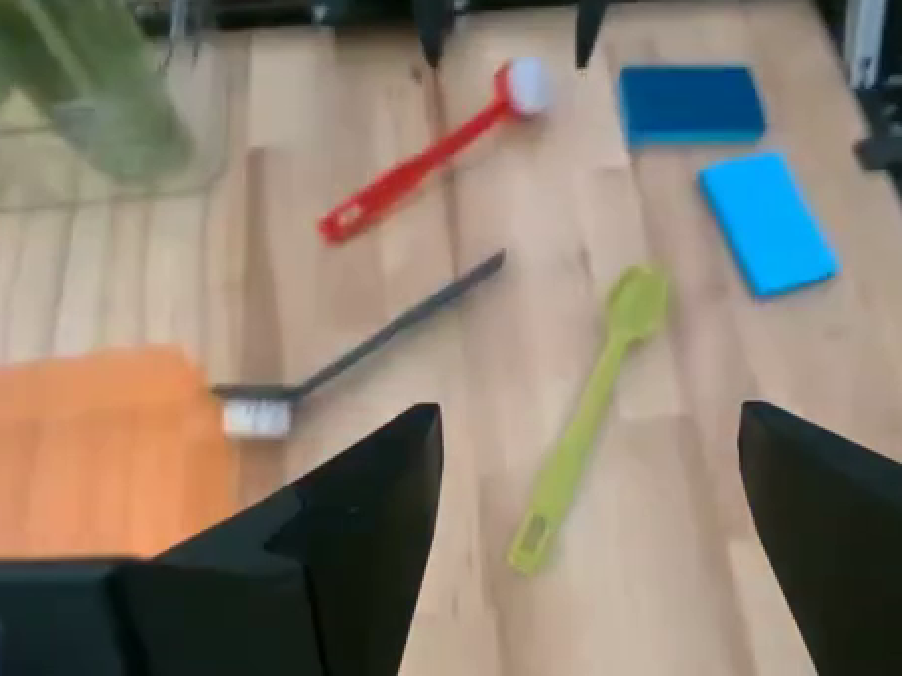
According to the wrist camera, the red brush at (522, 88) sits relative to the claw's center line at 5.8 centimeters up.
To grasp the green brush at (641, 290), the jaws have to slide right.
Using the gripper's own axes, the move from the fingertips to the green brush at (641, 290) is 5.2 centimeters right, 6.0 centimeters down and 28.5 centimeters forward.
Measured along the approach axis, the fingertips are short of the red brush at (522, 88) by 39.4 centimeters.
